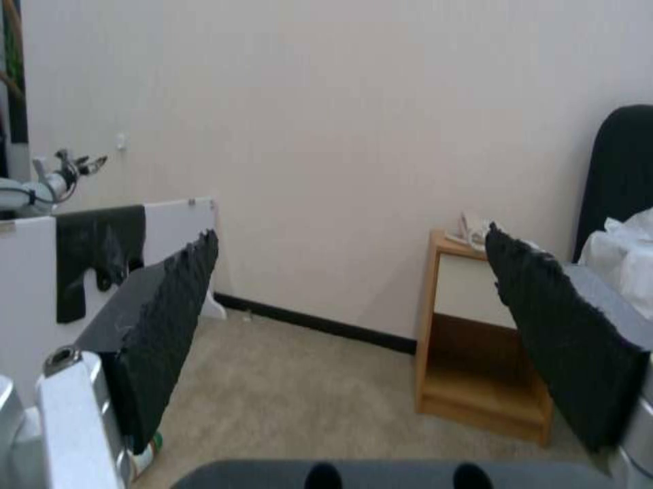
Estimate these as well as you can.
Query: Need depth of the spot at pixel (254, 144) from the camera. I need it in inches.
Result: 59.6
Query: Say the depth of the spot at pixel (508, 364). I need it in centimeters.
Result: 126.3
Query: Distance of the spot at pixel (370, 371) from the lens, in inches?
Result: 52.1
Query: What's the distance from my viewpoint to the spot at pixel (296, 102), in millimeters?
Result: 1440
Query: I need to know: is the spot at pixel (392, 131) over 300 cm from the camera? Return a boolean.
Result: False
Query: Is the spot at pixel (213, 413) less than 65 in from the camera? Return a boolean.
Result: True
